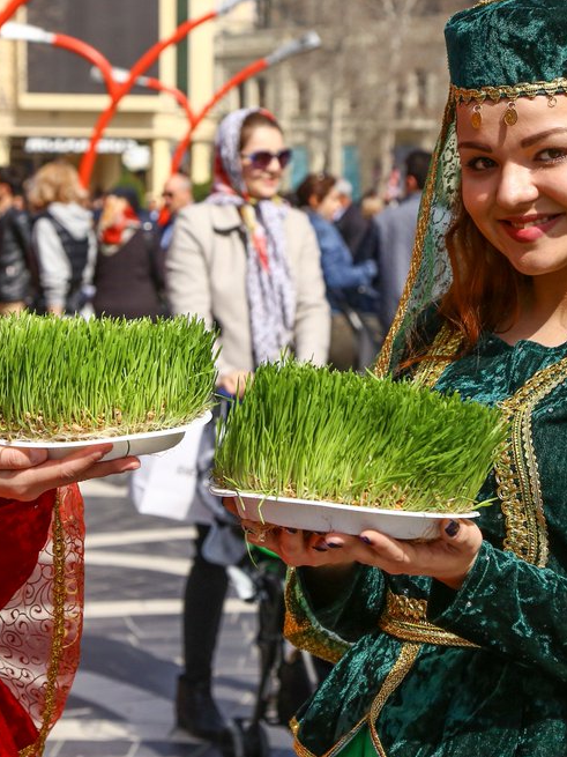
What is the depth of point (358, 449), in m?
1.899
